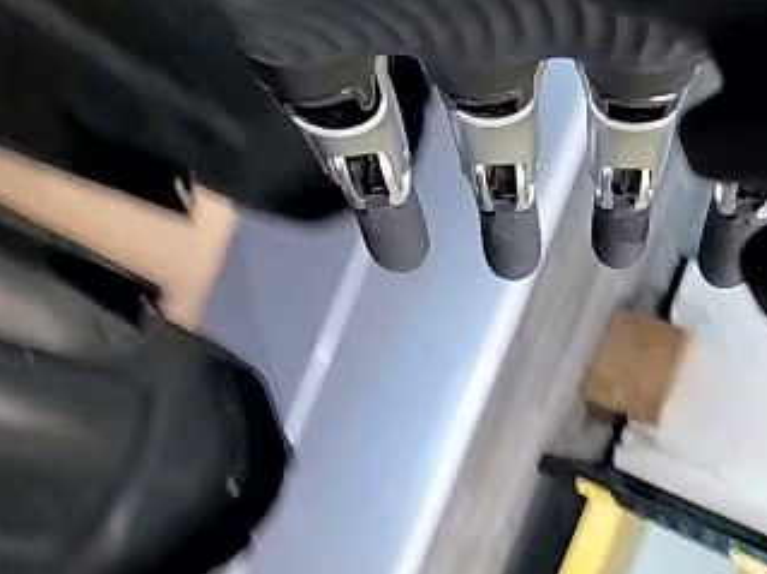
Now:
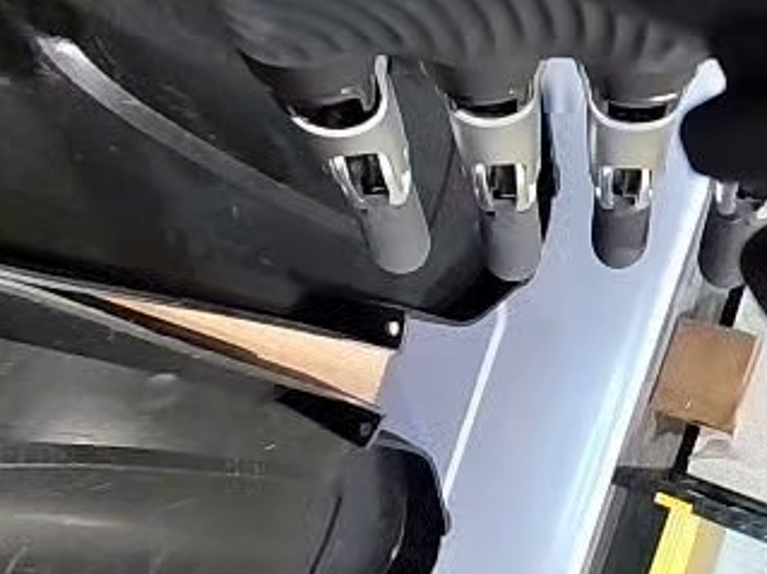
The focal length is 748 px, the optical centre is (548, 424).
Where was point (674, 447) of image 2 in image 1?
[604, 439]
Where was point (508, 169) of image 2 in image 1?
on the gripper
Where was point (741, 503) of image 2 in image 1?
[663, 498]
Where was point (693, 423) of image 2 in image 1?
[621, 416]
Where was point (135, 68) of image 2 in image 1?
out of view
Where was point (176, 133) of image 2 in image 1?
out of view
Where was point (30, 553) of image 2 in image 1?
out of view
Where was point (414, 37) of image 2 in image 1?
on the gripper
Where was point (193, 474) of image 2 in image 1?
out of view
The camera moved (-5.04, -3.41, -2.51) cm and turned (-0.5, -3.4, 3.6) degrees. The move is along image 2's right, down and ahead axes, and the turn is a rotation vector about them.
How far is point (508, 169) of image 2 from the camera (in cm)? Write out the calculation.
In image 1: it moves with the camera, so can't triangulate
Estimated depth ≈ 15.6 cm
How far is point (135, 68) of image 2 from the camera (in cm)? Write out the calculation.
In image 1: out of view, so can't triangulate
Estimated depth ≈ 22.5 cm
